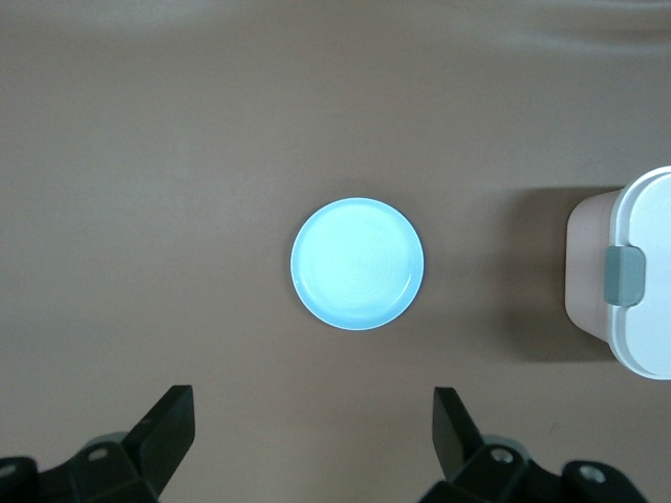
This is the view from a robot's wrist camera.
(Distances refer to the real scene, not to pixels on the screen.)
Q: Please estimate how far the spot at (540, 259) lies from the spot at (565, 286). Round it. Don't use digits.
A: Five centimetres.
Q: distance camera the spot at (540, 259)
Round it. Don't use digits.
A: Fifty-nine centimetres.
Q: Taking 100 centimetres as the threshold, is the spot at (345, 430) beyond it from the camera?
A: No.
